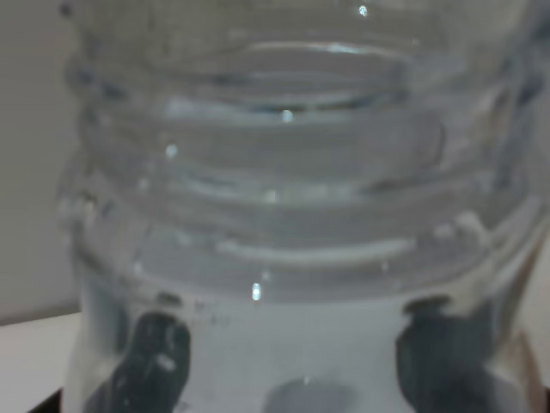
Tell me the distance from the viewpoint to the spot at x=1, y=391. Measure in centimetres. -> around 25.1 centimetres
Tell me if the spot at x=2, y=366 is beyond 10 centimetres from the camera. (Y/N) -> Y
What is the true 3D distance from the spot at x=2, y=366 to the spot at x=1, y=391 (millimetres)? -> around 17 millimetres
